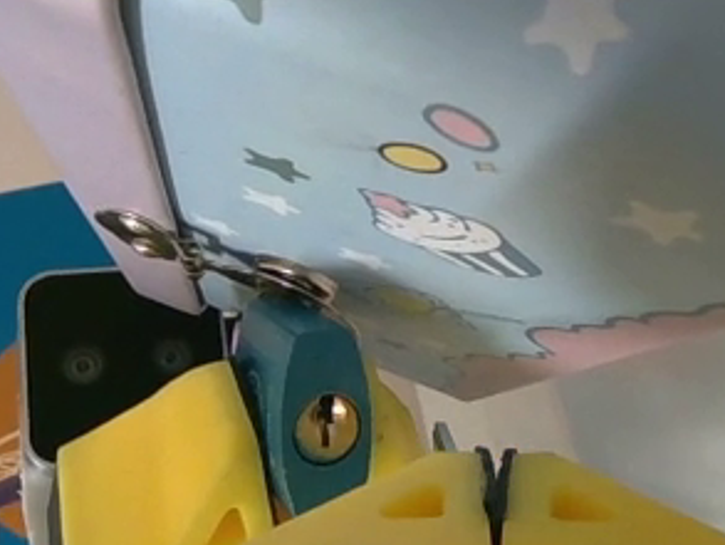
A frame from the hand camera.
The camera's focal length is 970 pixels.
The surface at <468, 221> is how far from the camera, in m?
~0.091 metres
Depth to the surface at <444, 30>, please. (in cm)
~6.7 centimetres
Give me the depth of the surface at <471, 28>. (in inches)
~2.6 inches
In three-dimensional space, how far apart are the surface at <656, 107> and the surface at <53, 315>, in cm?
~17.1 centimetres
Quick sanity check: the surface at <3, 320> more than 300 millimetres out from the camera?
yes
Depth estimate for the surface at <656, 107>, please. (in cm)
~6.8 centimetres
